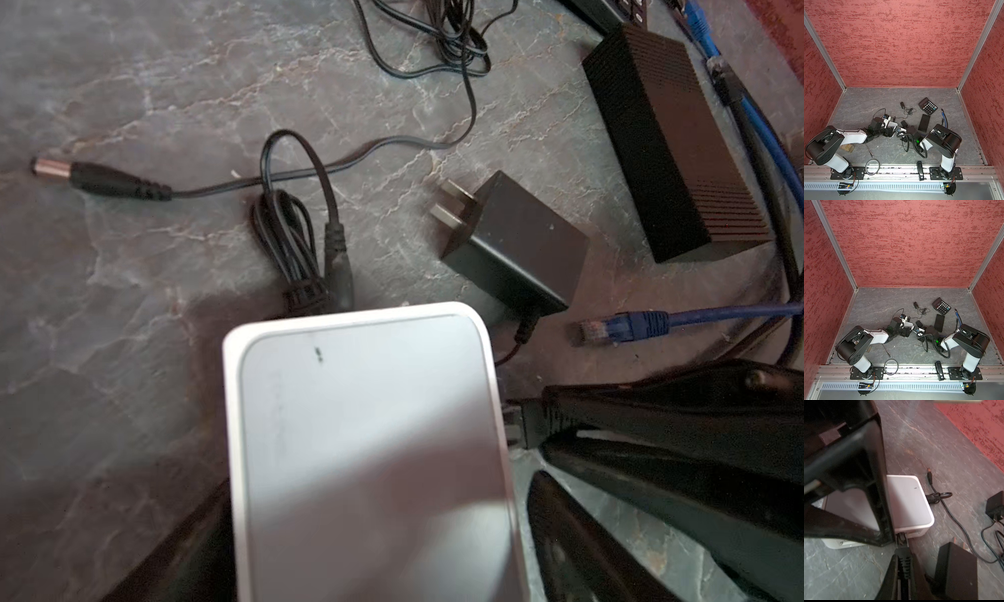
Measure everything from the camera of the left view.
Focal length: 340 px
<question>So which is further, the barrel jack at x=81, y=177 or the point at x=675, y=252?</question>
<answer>The point at x=675, y=252.</answer>
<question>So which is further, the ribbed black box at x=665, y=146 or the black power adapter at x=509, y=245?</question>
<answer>The ribbed black box.</answer>
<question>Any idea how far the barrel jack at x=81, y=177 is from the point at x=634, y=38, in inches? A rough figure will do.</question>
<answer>12 in.</answer>
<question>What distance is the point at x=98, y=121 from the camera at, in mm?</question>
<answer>111 mm.</answer>
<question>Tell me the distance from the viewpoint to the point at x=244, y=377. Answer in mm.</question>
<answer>74 mm.</answer>
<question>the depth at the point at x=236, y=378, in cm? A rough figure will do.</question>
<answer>7 cm.</answer>
